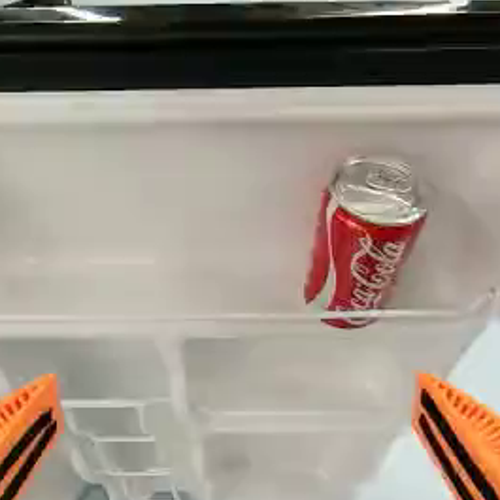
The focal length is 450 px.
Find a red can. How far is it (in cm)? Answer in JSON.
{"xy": [372, 212], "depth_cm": 22.9}
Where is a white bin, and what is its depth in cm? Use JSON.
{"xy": [112, 240], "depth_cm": 31.9}
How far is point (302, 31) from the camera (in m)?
0.212
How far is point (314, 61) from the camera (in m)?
0.220
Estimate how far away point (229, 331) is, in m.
0.305
